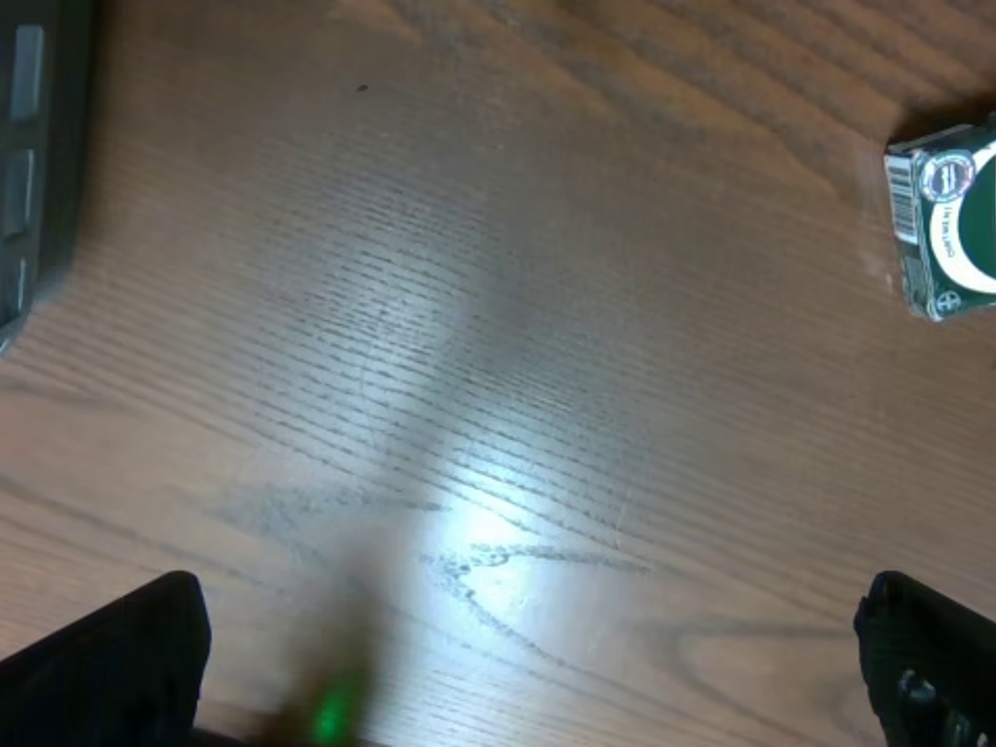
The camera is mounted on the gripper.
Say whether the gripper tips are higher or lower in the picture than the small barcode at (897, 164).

Lower

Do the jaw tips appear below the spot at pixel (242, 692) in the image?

No

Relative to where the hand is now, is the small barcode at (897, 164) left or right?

Right

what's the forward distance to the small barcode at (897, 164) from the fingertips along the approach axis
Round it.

17 centimetres

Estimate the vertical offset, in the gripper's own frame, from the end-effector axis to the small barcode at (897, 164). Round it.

Up by 4 centimetres

